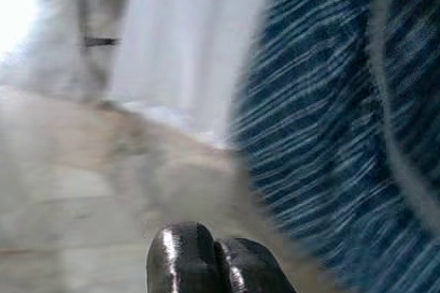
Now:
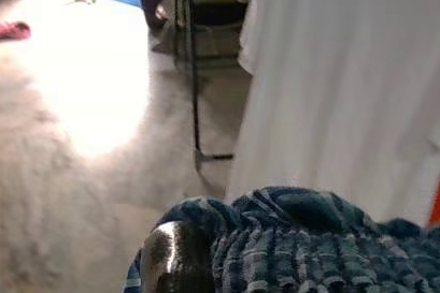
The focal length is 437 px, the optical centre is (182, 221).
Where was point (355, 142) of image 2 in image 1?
[244, 23]
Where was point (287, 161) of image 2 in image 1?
[178, 42]
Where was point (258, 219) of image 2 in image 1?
on the gripper
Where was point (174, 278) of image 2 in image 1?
on the gripper
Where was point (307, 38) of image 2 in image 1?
out of view
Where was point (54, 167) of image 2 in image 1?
out of view
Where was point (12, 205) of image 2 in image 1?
out of view
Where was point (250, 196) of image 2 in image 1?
on the gripper
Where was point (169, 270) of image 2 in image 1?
on the gripper
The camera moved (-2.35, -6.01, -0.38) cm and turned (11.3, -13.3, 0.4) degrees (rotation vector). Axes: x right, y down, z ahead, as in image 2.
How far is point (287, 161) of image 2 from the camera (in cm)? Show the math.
In image 1: (178, 42)
Lens distortion: small
Without the rotation = (178, 42) rotated by (-11.3, 13.3, -0.4) degrees = (278, 133)
Shift in y = 133 - 161 = -28 px
Pixels from centre = 133 - 221 = -88 px
Depth = (focal length * move down - pixels from centre * move ahead) / shift = (437 * (-6.01) - (-88) * (-0.38)) / (-28) = (-2626.37 - 33.44) / (-28) = -2659.81 / (-28) = 95.0 cm
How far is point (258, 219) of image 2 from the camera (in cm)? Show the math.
In image 1: it moves with the camera, so can't triangulate
Depth by eye: about 9.3 cm
